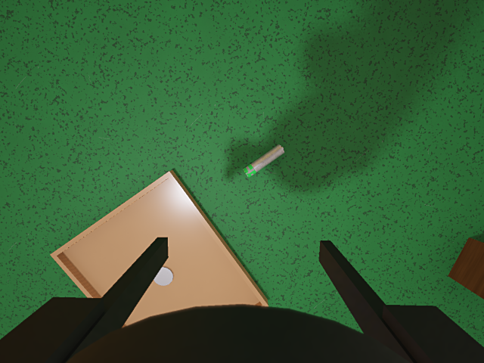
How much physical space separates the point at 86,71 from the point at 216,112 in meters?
0.132

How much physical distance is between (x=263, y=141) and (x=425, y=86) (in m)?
0.167

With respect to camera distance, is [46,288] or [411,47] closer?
[411,47]

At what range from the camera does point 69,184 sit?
246mm

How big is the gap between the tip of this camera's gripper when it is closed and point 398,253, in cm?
21.9

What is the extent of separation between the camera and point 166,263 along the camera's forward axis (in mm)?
258

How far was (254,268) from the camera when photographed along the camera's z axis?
10.33 inches

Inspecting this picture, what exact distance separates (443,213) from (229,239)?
0.760 ft

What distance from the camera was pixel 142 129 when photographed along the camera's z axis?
23.7 cm

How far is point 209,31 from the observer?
22.2cm

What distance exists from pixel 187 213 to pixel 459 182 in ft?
0.945

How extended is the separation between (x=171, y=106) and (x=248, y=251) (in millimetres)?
173

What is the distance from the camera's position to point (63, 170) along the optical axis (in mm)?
244

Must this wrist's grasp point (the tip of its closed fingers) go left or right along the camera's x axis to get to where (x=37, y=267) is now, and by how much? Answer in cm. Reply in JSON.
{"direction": "left", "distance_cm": 22.8}

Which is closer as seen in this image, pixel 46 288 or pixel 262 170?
pixel 262 170

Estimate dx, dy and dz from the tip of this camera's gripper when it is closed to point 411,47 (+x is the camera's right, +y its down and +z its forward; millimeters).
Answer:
(162, -166, 93)

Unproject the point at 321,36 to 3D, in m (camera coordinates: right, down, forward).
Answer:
(0.076, -0.137, 0.223)

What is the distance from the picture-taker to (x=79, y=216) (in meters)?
0.252

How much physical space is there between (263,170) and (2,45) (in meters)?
0.277

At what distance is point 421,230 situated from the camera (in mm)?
256

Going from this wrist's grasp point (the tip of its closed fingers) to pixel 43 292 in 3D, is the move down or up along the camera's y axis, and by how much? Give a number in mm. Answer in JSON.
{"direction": "down", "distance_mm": 88}

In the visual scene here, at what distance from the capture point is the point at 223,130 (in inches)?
9.35

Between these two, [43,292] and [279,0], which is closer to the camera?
[279,0]

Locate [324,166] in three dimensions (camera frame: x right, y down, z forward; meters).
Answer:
(0.085, -0.015, 0.244)

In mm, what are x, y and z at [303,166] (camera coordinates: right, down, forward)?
(64, -15, 244)
